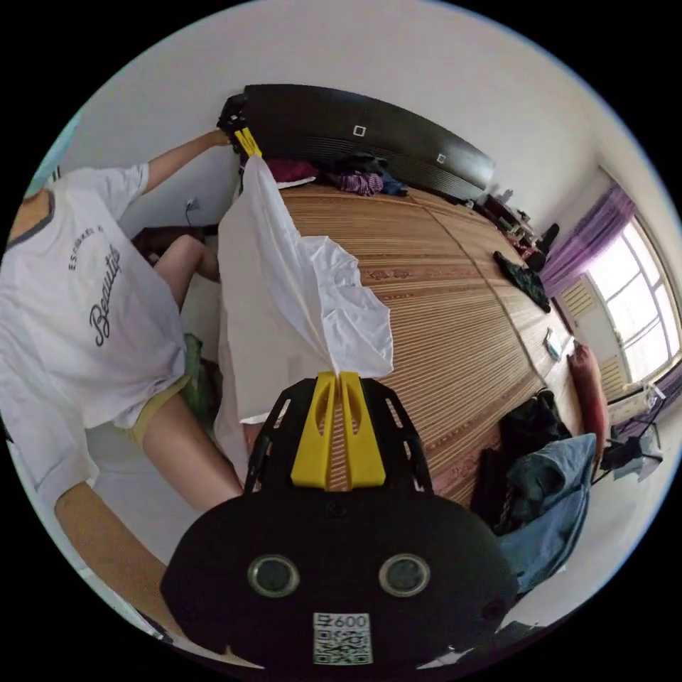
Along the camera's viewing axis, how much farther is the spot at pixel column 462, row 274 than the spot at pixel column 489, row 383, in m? My estimate is 0.284 m.
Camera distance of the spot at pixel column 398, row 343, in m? 0.751 m.
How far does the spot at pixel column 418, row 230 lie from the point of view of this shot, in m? The camera is 1.159 m from the spot at pixel column 418, row 230.
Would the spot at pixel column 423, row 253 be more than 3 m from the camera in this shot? No
